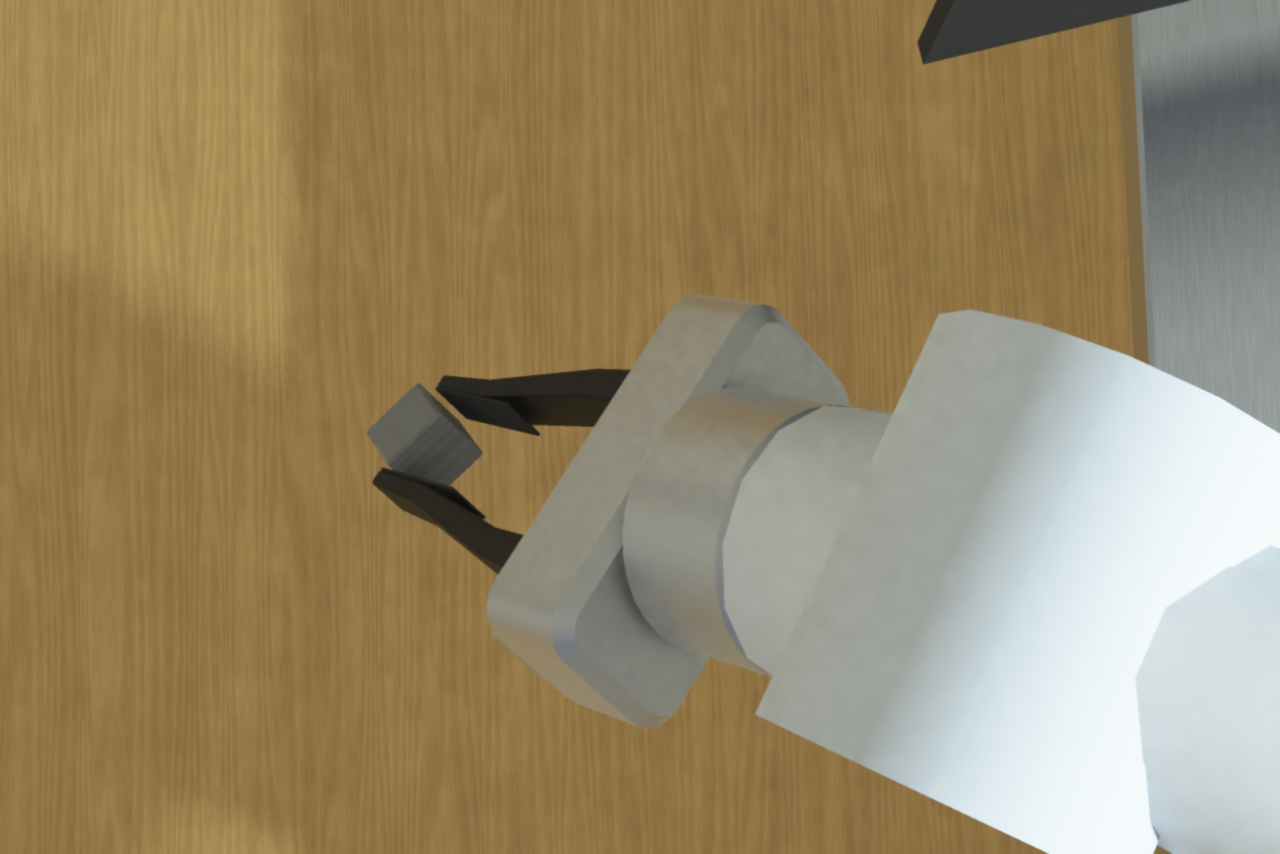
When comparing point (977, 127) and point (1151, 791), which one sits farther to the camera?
point (977, 127)

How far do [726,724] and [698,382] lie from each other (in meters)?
0.913

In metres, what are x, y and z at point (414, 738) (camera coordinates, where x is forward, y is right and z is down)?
(1.499, -0.151, 0.209)

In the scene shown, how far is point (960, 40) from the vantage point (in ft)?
2.423

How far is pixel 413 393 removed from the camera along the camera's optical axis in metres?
0.725

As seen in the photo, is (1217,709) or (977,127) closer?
(1217,709)

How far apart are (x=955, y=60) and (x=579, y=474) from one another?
3.252 ft

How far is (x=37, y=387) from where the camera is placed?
152.2cm

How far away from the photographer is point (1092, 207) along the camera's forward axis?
5.036ft

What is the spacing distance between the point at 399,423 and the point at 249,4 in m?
0.900

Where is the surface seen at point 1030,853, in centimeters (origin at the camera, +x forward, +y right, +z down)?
(149.2, 26.1, 28.5)

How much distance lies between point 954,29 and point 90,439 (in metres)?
0.938

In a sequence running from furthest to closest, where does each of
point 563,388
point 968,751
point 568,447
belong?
point 568,447
point 563,388
point 968,751

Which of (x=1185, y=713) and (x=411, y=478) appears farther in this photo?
(x=411, y=478)

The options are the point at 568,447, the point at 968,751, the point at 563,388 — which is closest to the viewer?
the point at 968,751

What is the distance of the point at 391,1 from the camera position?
5.081 ft

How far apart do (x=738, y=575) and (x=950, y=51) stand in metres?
0.263

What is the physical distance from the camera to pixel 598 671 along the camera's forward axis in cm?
60.0

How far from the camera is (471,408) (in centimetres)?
72.1

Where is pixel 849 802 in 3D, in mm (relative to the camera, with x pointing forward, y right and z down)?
(1495, 140, 251)

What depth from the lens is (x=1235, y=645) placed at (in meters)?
0.486

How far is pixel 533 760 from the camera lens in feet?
4.912

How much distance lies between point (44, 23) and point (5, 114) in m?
0.069
